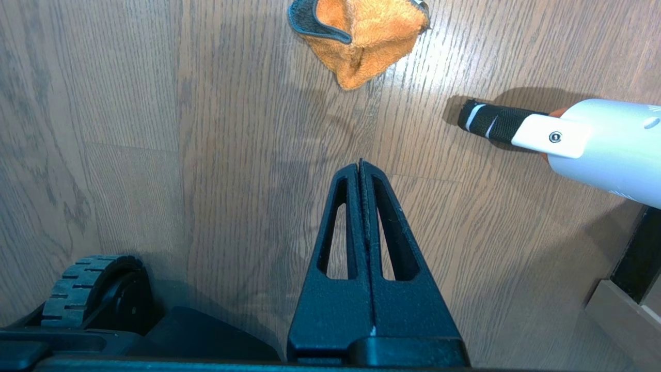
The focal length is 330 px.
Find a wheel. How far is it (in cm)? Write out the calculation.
Location: (90, 275)
Endpoints: (68, 268), (100, 303)
Apparent size = sqrt((100 - 68)^2 + (303 - 268)^2) = 47 px
Physical size: about 6.0 cm
Distance from the camera = focal length * physical size / apparent size = 330 * 6.0 / 47 = 42.1 cm
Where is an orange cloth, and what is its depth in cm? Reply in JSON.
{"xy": [361, 32], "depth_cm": 32.1}
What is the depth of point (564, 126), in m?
0.286
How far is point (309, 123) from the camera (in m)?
0.420
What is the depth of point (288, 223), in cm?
47.0
